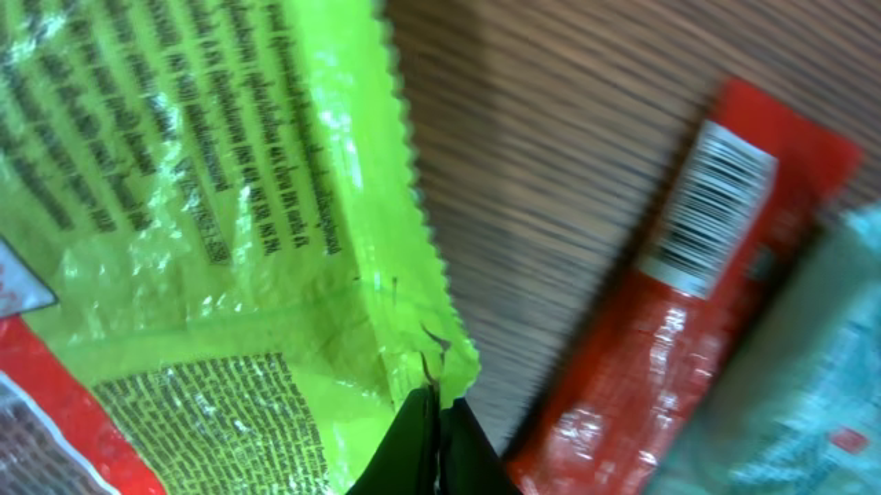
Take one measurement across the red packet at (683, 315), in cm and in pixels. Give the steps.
Physical size ≈ 2.8 cm
Edge pixels: (622, 280), (732, 343)
Size in pixels = √((732 - 622)² + (343 - 280)²) = 127 px
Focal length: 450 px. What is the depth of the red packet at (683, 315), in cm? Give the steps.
Distance = focal length · physical size / size in pixels = 450 · 2.8 / 127 = 9.9 cm
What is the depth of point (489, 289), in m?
0.104
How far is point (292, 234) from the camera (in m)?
0.094
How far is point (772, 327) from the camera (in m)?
0.094
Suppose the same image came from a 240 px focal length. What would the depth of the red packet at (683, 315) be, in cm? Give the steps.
Distance = focal length · physical size / size in pixels = 240 · 2.8 / 127 = 5.3 cm
